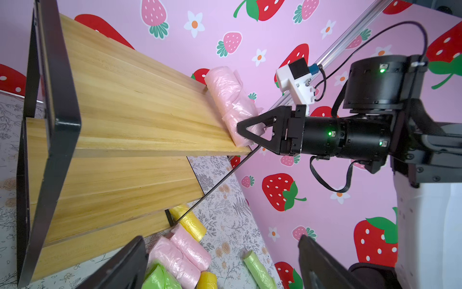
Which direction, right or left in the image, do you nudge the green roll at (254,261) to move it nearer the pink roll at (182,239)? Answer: left
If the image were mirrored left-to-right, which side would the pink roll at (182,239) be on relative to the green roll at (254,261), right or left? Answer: right
